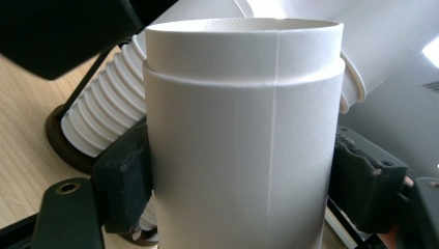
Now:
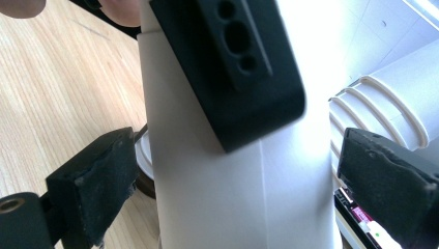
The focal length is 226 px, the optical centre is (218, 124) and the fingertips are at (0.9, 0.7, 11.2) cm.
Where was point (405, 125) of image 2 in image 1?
[345, 78]
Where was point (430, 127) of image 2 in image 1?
[367, 78]
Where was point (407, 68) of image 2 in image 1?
[349, 17]
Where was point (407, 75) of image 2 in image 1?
[348, 23]
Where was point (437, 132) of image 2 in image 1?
[374, 83]
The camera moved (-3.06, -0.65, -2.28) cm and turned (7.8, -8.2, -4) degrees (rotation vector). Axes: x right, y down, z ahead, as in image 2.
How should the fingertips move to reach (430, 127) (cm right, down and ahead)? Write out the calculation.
Match in image 1: (367, 78)
Lens distortion: small
Corrected for the turn = (367, 78) rotated by (-7.8, 8.2, 4) degrees = (418, 119)
Shift in x = 418 − 430 = -12 px
Pixels from centre = 418 − 218 = 200 px
Depth = (focal length × move right − pixels from centre × move ahead) ÷ shift = (226 × (-3.06) − 200 × (-2.28)) ÷ (-12) = (-691.56 − (-456)) ÷ (-12) = -235.56 ÷ (-12) = 19.6 cm
Right of the camera = (x − centre x) × depth ÷ focal length = (430 − 218) × 19.6 ÷ 226 = 18.4 cm
Down from the camera = (y − centre y) × depth ÷ focal length = (127 − 124) × 19.6 ÷ 226 = 0.3 cm
Offset = (right, down, depth) − fingertips = (18.4, 0.3, 19.6) − (0.9, 0.7, 11.2) = (17.5, -0.4, 8.4) cm
Between the fingers? no
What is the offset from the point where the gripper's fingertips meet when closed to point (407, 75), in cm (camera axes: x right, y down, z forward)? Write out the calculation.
Match in image 1: (348, 23)
Lens distortion: small
Corrected for the turn = (348, 23) rotated by (-7.8, 8.2, 4) degrees = (393, 61)
Shift in x = 393 − 407 = -14 px
Pixels from centre = 393 − 218 = 175 px
Depth = (focal length × move right − pixels from centre × move ahead) ÷ shift = (226 × (-3.06) − 175 × (-2.28)) ÷ (-14) = (-691.56 − (-399)) ÷ (-14) = -292.56 ÷ (-14) = 20.9 cm
Right of the camera ≈ 17.7 cm
Down from the camera ≈ -4.6 cm
Offset = (right, down, depth) − fingertips = (17.7, -4.6, 20.9) − (0.9, 0.7, 11.2) = (16.8, -5.3, 9.7) cm
Between the fingers? no
